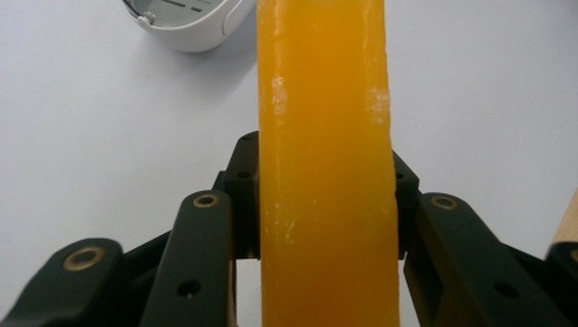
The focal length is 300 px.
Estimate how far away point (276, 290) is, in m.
0.072
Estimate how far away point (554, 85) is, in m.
0.234
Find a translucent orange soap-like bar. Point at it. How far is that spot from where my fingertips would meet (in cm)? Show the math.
Where the fingertips would meet: pixel (302, 150), depth: about 10.8 cm
Translucent orange soap-like bar: pixel (326, 160), depth: about 7.4 cm
Forward = object depth - fingertip depth = 7.4 - 10.8 = -3.4 cm
Right of the fingertips: about 0.5 cm
Down from the fingertips: about 0.4 cm
Total distance = sqrt(forward^2 + right^2 + down^2) = sqrt((-3.4)^2 + 0.5^2 + 0.4^2) = 3.5 cm
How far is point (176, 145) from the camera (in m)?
0.218
